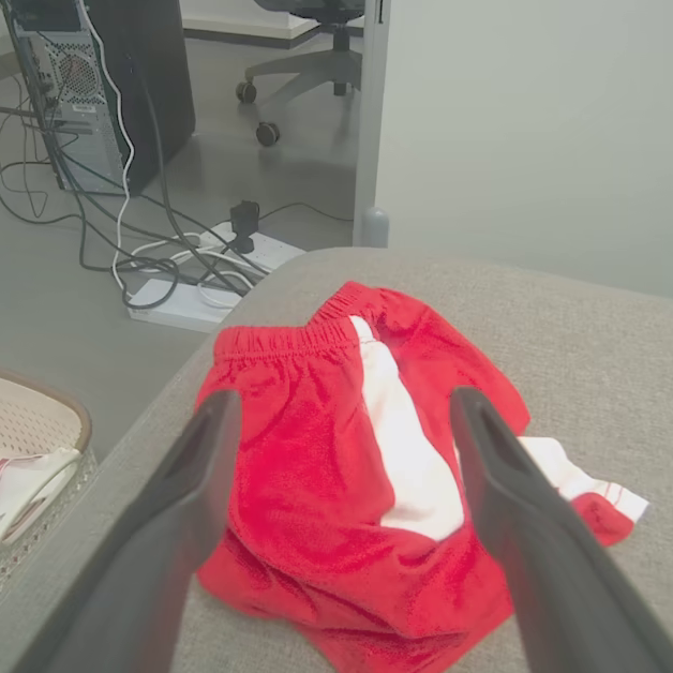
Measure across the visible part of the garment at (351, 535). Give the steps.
Actual span ~ 18.0 cm
Edge pixels: (338, 672), (375, 288)
Span in pixels = sqrt((375 - 338)**2 + (672 - 288)**2) = 386 px
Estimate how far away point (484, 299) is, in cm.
37.0
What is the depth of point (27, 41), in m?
0.993
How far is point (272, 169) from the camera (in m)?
1.450
